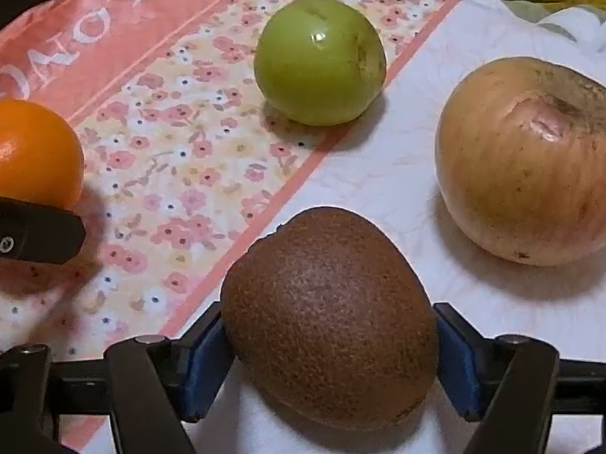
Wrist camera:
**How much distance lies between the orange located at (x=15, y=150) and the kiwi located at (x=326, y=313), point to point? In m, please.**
0.114 m

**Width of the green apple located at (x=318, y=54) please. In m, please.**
0.052 m

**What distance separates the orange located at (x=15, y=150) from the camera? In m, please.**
0.156 m

